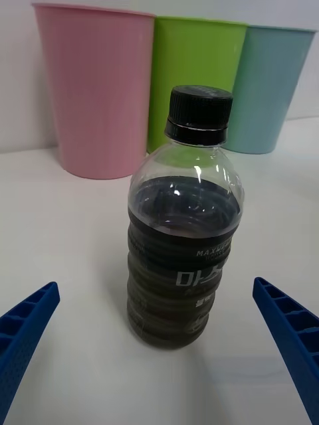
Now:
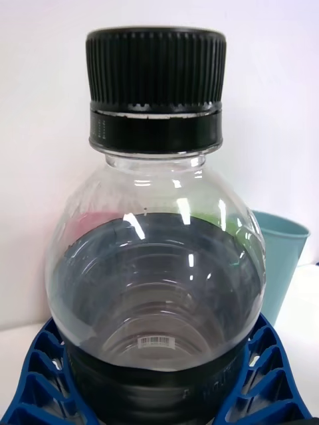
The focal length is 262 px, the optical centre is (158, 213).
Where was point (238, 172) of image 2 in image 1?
out of view
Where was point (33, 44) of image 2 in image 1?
out of view
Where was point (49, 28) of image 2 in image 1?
out of view
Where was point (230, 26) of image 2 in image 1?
out of view
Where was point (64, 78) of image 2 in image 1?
out of view
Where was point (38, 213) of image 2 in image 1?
[14, 10]
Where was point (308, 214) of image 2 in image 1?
out of view
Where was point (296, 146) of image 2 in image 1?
out of view
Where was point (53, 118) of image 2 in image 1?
out of view
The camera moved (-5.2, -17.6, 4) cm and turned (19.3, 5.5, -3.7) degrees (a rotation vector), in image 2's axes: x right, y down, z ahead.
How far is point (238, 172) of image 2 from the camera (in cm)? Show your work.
Match in image 1: out of view, so can't triangulate
Estimated depth ≈ 59.1 cm
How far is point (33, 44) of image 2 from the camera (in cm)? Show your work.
Match in image 1: out of view, so can't triangulate
Estimated depth ≈ 34.0 cm
